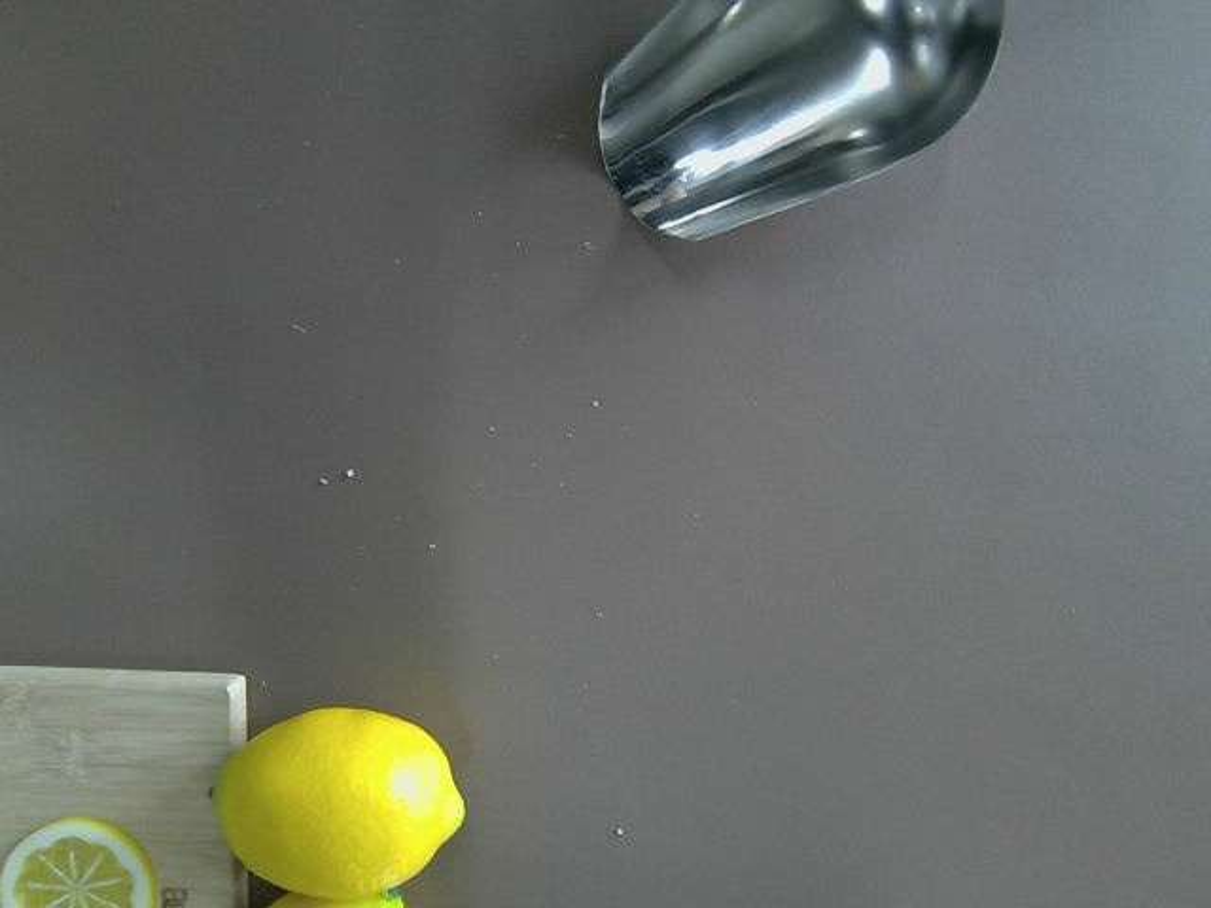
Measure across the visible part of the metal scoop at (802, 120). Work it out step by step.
Actual size ≈ 13.2 cm
Endpoints: (598, 120), (960, 120)
Size in pixels = 960 - 598 = 362 px
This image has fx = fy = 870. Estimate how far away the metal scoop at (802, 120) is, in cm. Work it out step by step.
Depth = focal length · actual size / size in pixels = 870 · 13.2 / 362 = 31.7 cm
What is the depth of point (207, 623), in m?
0.36
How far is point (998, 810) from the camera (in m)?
0.38
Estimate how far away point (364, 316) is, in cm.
35.0
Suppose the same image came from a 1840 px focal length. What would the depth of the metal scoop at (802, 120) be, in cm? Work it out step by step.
Depth = focal length · actual size / size in pixels = 1840 · 13.2 / 362 = 67.1 cm
